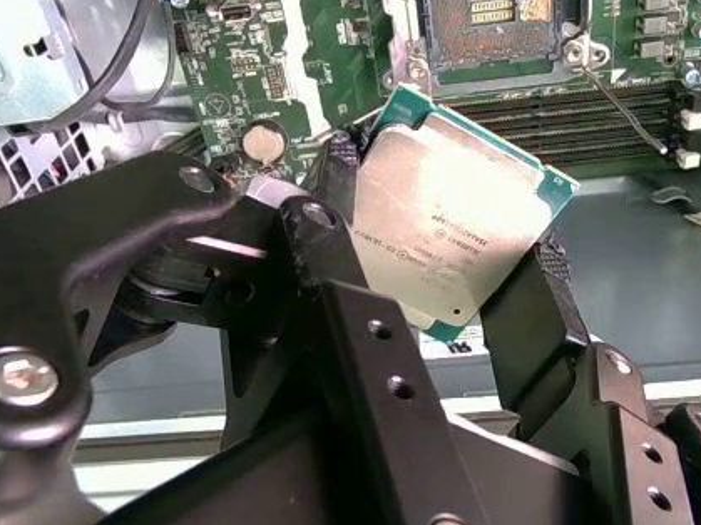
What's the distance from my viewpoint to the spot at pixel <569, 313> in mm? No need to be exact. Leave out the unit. 130
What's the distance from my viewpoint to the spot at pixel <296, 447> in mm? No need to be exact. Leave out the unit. 74
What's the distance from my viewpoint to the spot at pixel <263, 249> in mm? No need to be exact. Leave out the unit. 114
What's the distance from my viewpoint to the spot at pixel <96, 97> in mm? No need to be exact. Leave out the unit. 250
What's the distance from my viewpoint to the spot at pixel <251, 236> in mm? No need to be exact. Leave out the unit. 114
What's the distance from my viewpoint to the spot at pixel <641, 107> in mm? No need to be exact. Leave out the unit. 302
